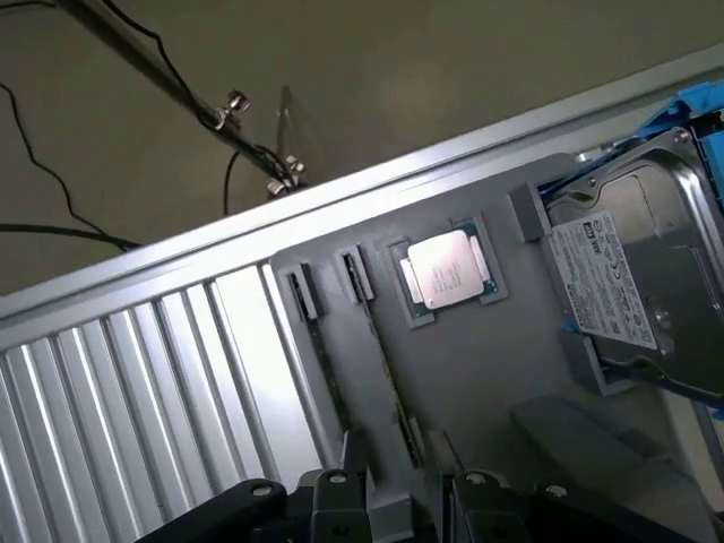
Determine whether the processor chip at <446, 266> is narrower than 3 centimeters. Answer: no
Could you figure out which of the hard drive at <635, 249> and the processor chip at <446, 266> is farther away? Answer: My answer is the processor chip.
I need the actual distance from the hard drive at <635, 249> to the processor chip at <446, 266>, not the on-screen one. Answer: Around 113 millimeters.
